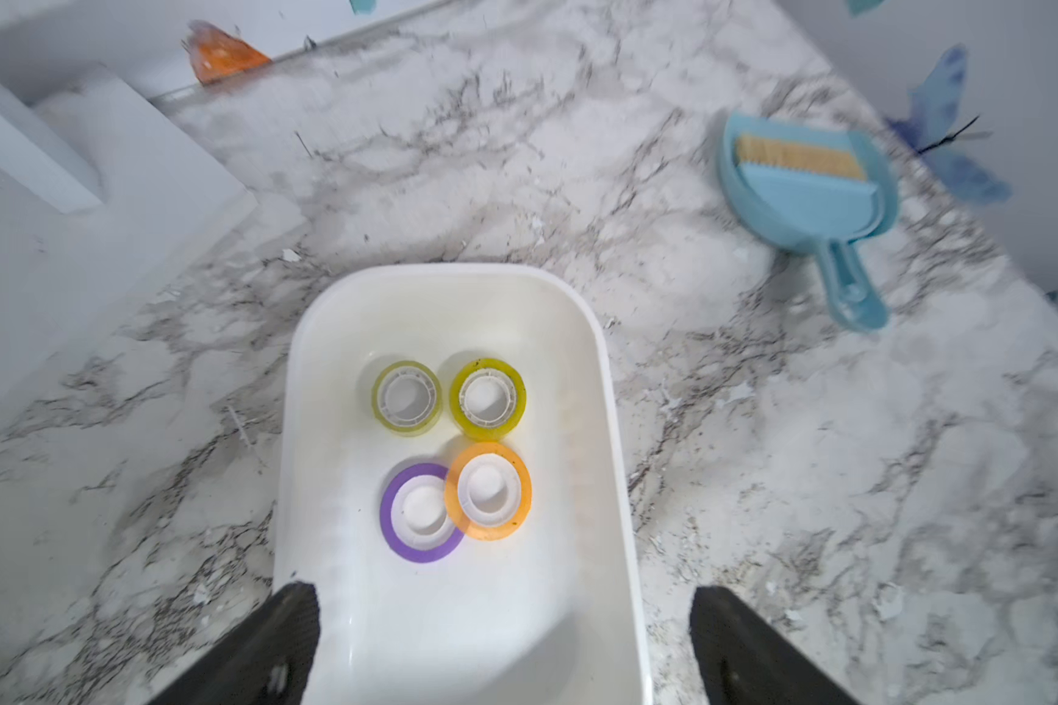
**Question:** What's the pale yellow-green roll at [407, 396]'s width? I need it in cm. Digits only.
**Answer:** 4.0

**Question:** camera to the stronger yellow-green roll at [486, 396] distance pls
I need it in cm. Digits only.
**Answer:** 25.8

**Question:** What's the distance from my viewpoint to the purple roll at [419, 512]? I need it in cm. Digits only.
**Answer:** 23.9

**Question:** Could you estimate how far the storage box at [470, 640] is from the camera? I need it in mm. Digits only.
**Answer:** 229

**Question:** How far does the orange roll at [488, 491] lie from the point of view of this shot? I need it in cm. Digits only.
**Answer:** 24.5

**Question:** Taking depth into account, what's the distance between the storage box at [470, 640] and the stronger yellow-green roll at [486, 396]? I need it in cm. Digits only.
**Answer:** 12.9

